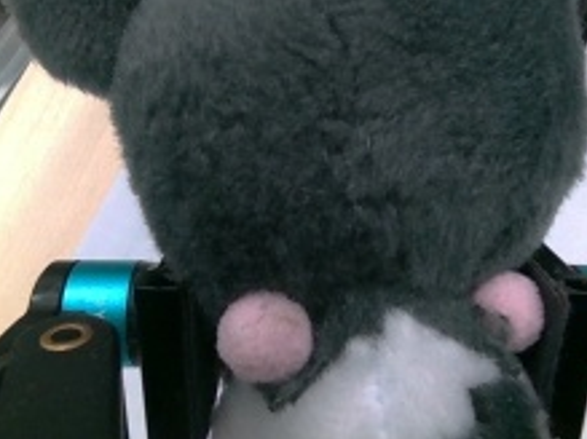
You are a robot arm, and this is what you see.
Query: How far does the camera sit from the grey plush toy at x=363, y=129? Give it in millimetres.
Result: 63 mm
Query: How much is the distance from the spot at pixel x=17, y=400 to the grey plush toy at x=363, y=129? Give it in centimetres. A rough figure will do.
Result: 5 cm
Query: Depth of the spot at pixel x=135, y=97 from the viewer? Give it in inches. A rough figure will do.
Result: 3 in
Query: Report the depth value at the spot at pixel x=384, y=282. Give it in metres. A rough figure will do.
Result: 0.07 m
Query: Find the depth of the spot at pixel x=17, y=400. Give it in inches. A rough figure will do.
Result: 2 in
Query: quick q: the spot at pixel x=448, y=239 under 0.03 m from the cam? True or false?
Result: false
